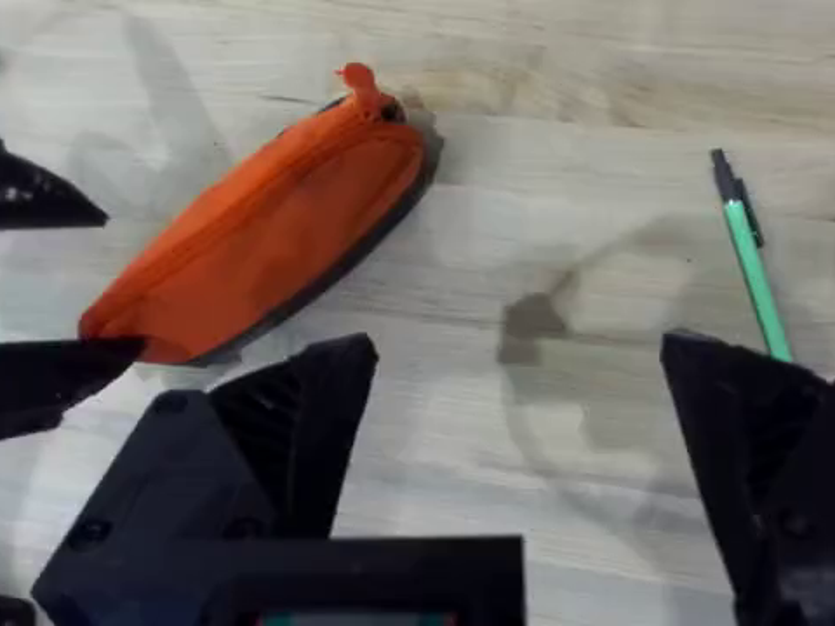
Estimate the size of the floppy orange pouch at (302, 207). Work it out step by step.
True size ≈ 21.0 cm
Opposite edges: (146, 345), (405, 118)
Apparent size = √((405 − 146)² + (345 − 118)²) = 344 px
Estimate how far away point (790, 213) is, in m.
0.38
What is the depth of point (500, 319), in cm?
41.0
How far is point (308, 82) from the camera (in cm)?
42.1
